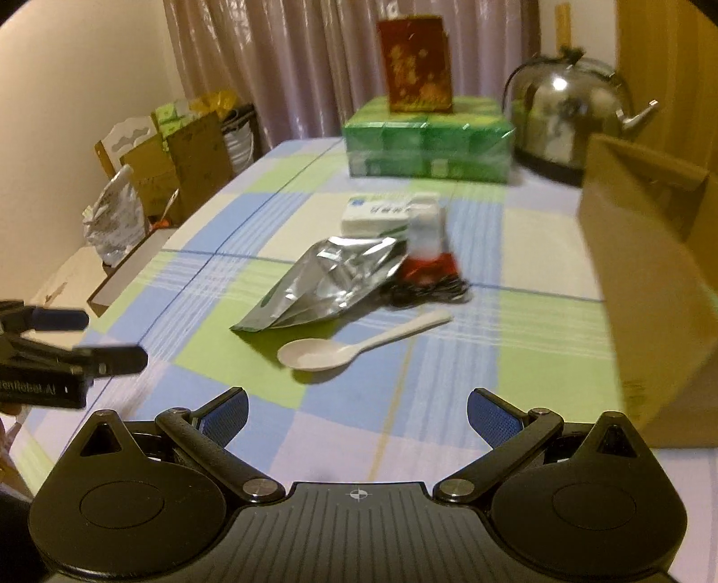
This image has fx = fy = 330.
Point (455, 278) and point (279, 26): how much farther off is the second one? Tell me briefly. Something like 0.762 meters.
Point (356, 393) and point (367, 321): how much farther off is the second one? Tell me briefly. Something like 0.052 meters.
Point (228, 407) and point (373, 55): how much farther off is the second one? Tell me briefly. Something like 1.037 meters.
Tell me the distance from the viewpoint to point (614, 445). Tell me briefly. 0.066 meters from the camera.
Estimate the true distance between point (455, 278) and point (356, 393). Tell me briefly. Roughly 0.147 meters.
